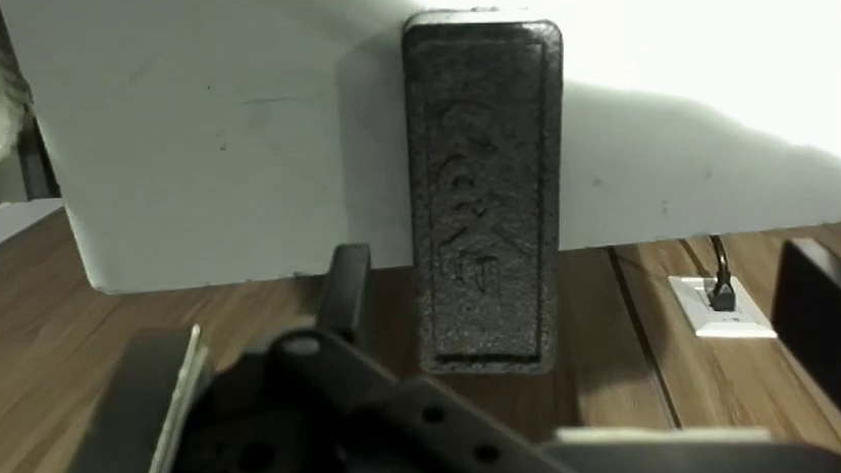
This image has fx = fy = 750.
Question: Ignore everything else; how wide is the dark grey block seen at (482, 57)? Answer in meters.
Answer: 0.046

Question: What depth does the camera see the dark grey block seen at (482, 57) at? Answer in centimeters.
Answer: 22.4

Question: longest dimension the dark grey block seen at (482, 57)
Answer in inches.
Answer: 4.7

